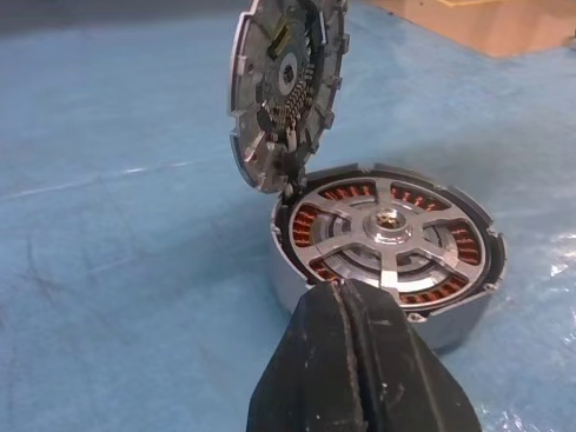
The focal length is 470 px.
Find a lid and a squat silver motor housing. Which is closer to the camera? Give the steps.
Lid: pixel (290, 41), depth ≈ 16.7 cm
Squat silver motor housing: pixel (382, 226), depth ≈ 18.9 cm
Compare the depths: 16.7 < 18.9
Answer: lid
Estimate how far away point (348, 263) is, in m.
0.179
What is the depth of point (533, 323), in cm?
19.9
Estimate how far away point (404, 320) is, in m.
0.078
